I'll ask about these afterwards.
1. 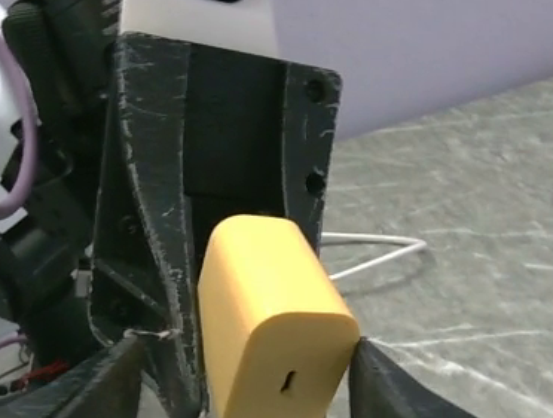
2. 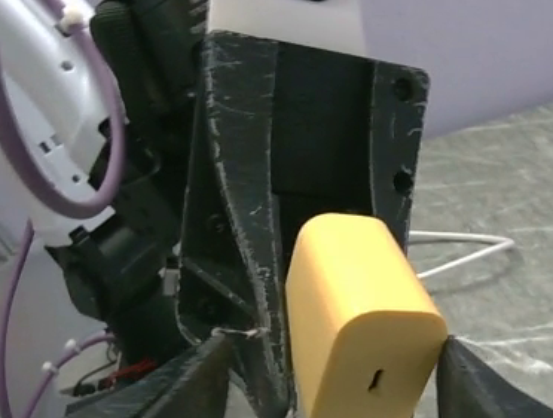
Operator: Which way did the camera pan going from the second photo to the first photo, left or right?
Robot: Right
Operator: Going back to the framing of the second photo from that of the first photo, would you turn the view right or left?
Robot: Left
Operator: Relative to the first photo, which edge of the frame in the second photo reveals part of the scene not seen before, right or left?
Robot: Left
